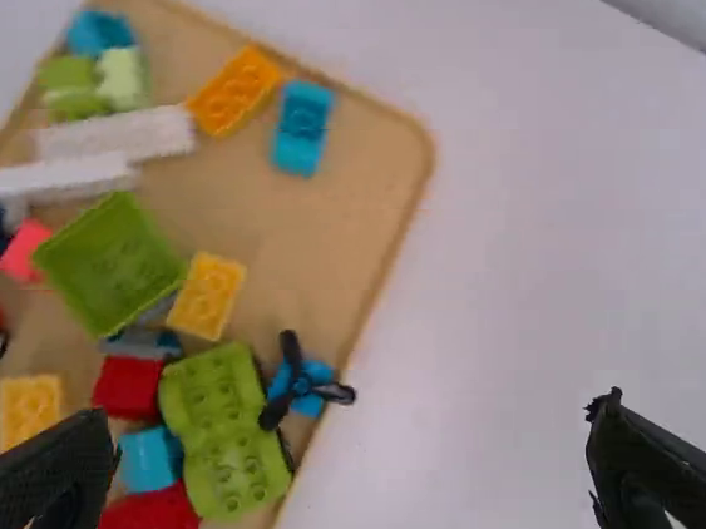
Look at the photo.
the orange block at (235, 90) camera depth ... 321 millimetres.
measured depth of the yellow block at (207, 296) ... 299 millimetres.
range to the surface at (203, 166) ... 331 millimetres.
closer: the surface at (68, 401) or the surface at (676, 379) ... The surface at (68, 401).
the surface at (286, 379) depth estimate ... 298 millimetres.
